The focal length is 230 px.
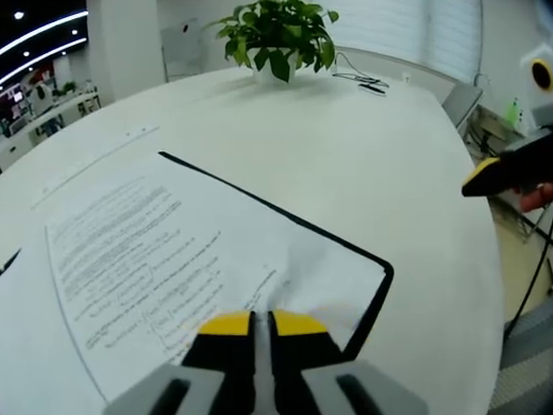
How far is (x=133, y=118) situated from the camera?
447mm

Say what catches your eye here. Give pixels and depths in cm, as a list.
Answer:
- paper (132, 252): 14.4 cm

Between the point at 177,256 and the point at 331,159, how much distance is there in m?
0.21

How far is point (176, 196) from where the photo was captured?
195 mm

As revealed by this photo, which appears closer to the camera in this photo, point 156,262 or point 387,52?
point 156,262

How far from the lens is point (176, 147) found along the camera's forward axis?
30.0cm

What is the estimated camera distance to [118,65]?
163.4 cm

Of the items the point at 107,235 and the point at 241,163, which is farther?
the point at 241,163

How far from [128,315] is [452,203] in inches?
13.38

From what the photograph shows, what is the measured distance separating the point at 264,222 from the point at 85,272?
0.15 meters

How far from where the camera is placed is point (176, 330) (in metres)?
0.10

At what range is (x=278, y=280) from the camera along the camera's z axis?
0.13 meters

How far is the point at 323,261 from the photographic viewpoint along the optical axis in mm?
146

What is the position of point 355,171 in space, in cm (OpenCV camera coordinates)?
(9.5, -4.2, 25.5)

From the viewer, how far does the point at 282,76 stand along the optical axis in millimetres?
552

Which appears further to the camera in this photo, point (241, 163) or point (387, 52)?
point (387, 52)

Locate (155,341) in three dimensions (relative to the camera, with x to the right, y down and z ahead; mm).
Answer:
(-68, 77, 98)

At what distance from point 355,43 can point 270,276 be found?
7.626 feet
